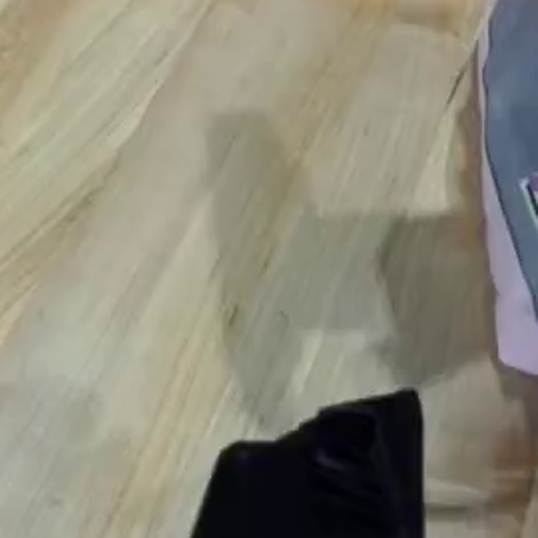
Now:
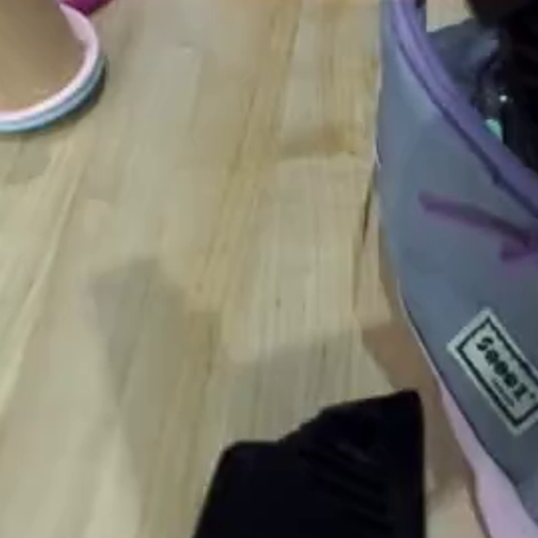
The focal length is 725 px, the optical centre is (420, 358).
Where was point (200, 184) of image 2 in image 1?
[323, 20]
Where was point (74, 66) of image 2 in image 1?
out of view
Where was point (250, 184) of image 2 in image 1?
[365, 32]
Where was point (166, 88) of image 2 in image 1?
out of view
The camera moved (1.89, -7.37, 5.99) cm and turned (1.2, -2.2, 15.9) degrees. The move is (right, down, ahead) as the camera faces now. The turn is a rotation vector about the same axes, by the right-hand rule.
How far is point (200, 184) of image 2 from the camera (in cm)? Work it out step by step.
Same point in image 1: (323, 20)
Lens distortion: small
Corrected for the turn = (323, 20) rotated by (-1.2, 2.2, -15.9) degrees = (266, 75)
Parallax in y = 75 − 184 = -109 px
Pixels from centre = 75 − 358 = -283 px
Depth = (focal length × move down − pixels from centre × move ahead) ÷ parallax = (725 × (-7.37) − (-283) × 5.99) ÷ (-109) = (-5343.25 − (-1695.17)) ÷ (-109) = -3648.08 ÷ (-109) = 33.5 cm
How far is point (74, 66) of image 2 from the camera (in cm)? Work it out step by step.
Same point in image 1: out of view, so can't triangulate
Depth ≈ 34.8 cm
